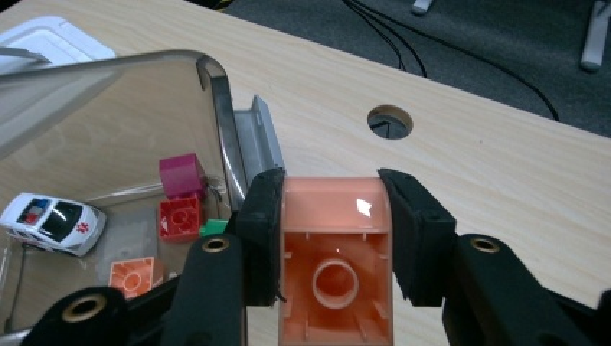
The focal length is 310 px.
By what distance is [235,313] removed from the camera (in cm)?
5.0

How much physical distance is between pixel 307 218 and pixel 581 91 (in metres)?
1.645

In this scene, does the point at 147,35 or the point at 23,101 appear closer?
the point at 23,101

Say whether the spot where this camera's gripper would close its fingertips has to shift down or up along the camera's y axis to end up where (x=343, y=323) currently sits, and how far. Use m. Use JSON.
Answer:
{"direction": "down", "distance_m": 0.035}

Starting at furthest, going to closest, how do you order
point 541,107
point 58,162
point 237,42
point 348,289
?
point 541,107, point 237,42, point 58,162, point 348,289

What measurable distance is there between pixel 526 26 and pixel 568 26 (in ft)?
0.635

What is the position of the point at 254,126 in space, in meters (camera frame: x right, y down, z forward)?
(-0.034, -0.031, 0.210)

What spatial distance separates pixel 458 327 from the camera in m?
0.066

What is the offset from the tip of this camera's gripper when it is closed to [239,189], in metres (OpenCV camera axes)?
(-0.041, 0.002, 0.043)

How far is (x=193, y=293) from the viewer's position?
2.14 inches

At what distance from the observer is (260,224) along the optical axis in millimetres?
72

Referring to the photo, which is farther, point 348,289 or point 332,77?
point 332,77

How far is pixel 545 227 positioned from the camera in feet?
0.927

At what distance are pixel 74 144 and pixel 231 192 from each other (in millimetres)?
181

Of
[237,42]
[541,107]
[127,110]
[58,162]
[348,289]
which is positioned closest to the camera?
[348,289]

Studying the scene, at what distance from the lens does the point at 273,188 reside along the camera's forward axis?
8.8 cm

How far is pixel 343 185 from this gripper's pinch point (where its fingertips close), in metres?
0.020

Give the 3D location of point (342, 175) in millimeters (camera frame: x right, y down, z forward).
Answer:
(37, 2, 308)

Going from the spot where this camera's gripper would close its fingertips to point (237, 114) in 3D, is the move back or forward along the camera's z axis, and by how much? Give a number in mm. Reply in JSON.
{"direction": "forward", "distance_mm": 103}

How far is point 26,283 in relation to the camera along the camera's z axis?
0.828 ft

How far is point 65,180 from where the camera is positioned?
287 mm

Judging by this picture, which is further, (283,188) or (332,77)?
(332,77)

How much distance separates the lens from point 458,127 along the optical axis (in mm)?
341

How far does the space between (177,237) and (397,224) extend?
0.212 meters

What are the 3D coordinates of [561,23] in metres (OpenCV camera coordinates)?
(1.215, -0.706, 1.476)

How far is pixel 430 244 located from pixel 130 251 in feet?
0.871

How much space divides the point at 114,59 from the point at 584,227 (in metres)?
0.405
